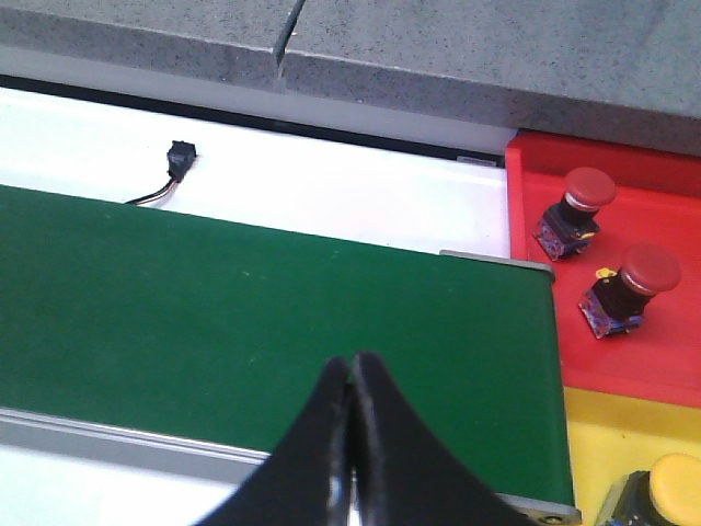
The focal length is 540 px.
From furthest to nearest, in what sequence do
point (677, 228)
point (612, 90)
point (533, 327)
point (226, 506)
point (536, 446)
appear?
point (677, 228), point (612, 90), point (533, 327), point (536, 446), point (226, 506)

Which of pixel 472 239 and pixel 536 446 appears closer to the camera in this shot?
pixel 536 446

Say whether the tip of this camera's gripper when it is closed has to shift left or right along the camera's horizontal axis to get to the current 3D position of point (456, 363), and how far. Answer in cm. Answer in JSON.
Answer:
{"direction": "right", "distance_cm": 6.1}

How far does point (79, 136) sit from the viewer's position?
1.672ft

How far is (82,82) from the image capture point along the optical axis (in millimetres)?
530

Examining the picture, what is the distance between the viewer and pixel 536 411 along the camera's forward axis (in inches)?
11.97

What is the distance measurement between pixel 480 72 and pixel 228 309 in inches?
11.35

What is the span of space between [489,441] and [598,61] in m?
0.355

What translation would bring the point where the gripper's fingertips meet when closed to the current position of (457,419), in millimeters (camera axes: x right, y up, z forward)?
(58, -61, 182)

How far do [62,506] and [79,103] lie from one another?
14.96 inches

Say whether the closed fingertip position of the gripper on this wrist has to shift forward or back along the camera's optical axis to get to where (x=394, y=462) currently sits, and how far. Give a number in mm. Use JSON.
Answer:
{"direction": "back", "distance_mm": 44}

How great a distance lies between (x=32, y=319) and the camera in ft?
1.039

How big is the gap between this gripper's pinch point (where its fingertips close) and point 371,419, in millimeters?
32

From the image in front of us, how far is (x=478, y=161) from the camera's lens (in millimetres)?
526

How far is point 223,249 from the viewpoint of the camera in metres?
0.355

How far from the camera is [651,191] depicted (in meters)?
0.511

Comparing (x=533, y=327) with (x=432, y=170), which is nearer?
(x=533, y=327)

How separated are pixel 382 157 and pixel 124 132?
247 millimetres

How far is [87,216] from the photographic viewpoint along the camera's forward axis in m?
0.364

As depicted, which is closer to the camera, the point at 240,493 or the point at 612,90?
the point at 240,493

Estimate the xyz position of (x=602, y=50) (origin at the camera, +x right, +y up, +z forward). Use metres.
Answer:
(0.229, 0.178, 0.487)

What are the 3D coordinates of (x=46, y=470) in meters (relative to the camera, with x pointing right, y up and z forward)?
(-0.183, -0.134, 0.331)

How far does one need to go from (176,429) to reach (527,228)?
0.332 meters

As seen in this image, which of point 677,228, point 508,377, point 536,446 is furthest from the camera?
point 677,228

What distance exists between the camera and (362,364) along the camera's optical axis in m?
0.106

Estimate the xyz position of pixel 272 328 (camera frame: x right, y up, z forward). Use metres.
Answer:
(-0.045, -0.047, 0.324)

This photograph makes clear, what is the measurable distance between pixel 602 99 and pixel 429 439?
44.0cm
